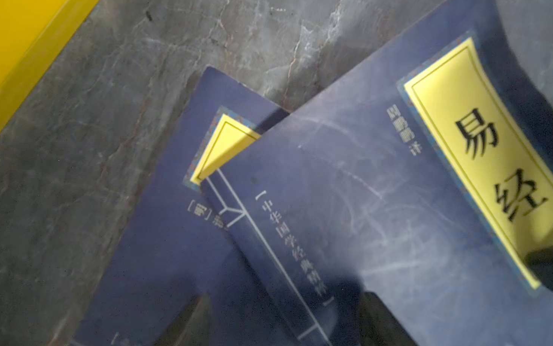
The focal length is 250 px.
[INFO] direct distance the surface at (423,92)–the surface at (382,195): 43 mm
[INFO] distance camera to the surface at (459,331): 98 mm
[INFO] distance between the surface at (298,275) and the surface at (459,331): 64 mm
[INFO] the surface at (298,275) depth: 101 mm
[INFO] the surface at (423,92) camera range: 103 mm
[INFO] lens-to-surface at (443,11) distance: 102 mm
